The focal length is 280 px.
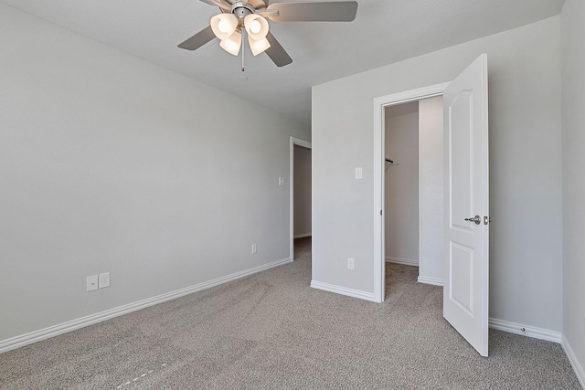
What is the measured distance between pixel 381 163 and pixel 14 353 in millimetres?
3218

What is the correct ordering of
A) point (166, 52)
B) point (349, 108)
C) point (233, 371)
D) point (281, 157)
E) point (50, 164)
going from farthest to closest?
1. point (281, 157)
2. point (349, 108)
3. point (166, 52)
4. point (50, 164)
5. point (233, 371)

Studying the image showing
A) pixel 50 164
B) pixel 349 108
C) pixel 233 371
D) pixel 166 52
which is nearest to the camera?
pixel 233 371

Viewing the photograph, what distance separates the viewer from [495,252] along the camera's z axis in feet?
7.25

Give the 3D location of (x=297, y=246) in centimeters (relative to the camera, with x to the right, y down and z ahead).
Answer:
(11, 107, 585)

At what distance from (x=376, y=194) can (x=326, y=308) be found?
3.97ft

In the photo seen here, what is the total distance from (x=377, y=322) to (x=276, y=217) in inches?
90.1

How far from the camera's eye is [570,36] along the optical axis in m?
1.77

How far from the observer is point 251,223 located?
3.84 metres

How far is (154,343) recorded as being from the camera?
199cm

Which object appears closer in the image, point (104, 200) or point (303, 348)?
point (303, 348)

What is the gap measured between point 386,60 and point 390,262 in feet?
10.2

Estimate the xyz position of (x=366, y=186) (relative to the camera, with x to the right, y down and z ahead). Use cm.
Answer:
(77, -9, 289)

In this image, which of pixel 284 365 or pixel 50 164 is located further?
pixel 50 164

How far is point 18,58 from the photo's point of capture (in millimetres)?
1971

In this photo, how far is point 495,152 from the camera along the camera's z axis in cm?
220

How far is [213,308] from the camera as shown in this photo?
2.62 m

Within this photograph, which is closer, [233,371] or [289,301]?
[233,371]

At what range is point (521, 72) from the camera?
2.12m

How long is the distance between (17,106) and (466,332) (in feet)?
11.6

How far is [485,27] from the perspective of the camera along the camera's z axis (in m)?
2.14

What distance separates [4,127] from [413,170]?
4658mm

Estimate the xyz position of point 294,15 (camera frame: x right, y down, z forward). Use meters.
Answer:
(0.01, -1.01, 1.57)
